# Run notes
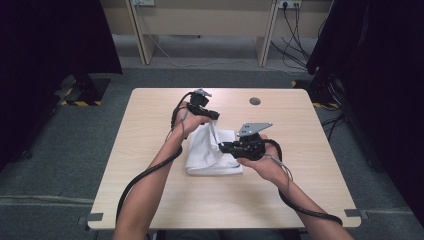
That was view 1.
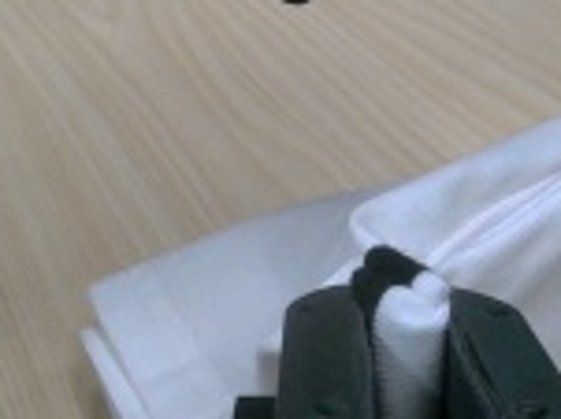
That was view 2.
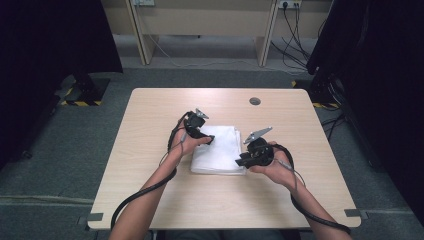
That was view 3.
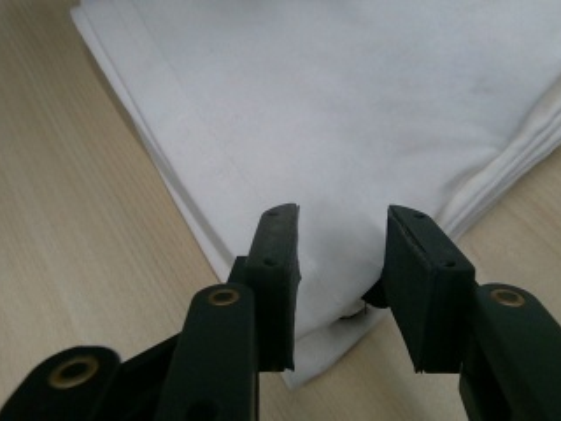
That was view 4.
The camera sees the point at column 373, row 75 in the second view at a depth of 33.6 cm.
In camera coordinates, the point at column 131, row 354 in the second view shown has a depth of 22.4 cm.
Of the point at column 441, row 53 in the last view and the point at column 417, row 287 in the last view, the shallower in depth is the point at column 417, row 287 in the last view.
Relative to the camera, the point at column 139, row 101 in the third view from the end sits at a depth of 34.2 cm.
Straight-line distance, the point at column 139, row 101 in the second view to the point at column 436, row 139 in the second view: 12.4 cm.
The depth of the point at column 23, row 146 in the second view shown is 32.9 cm.
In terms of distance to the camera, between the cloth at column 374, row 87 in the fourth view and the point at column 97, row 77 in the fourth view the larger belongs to the point at column 97, row 77 in the fourth view.
